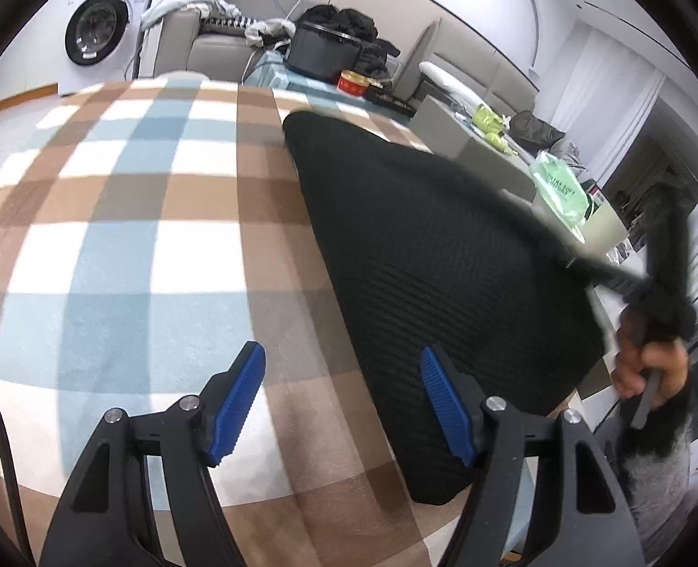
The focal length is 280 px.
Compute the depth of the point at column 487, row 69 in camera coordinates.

around 2.059 m

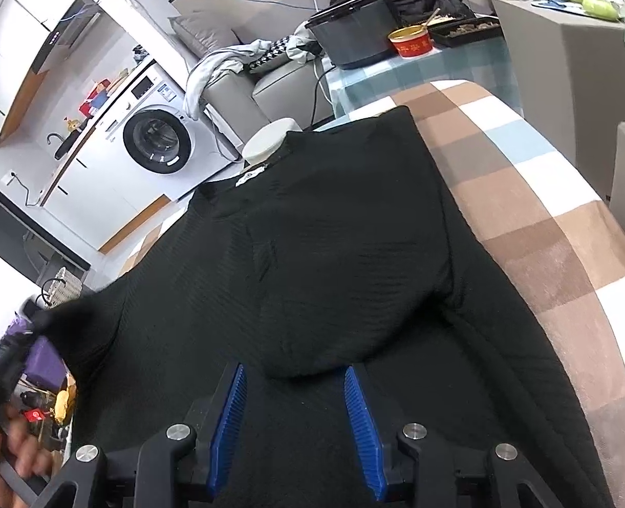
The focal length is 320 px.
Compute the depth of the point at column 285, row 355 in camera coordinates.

around 0.185 m

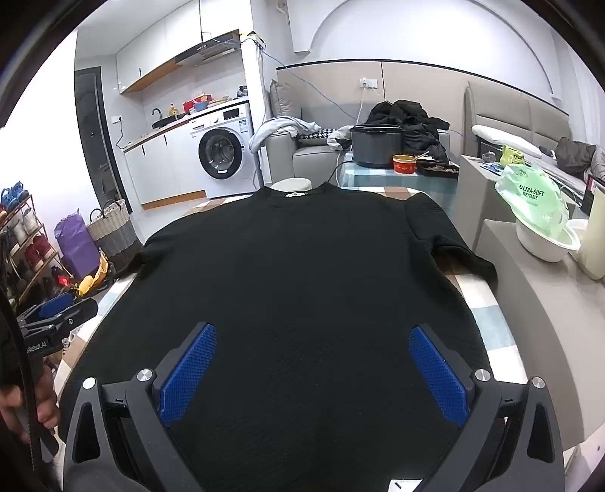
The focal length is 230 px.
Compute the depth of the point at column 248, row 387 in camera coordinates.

around 0.168 m

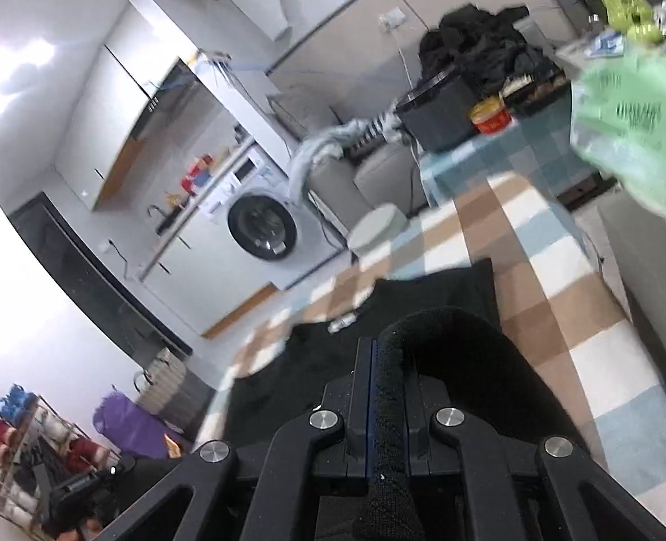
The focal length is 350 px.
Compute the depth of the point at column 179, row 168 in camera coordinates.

around 2.672 m

